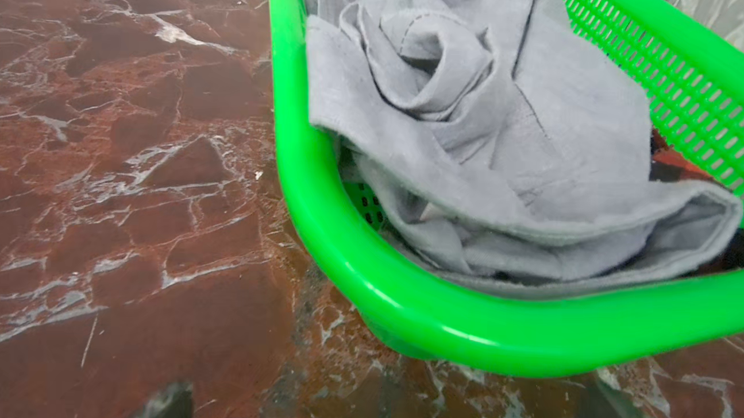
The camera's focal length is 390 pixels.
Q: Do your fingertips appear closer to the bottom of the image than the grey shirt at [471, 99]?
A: Yes.
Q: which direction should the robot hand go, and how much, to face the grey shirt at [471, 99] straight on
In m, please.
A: 0.036 m to the right, 0.046 m up.
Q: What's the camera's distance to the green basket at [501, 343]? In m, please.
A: About 0.087 m.
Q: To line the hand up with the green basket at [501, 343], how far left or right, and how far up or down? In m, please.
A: 0.028 m to the right, 0.018 m up.
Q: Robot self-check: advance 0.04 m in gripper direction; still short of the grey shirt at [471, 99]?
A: Yes.
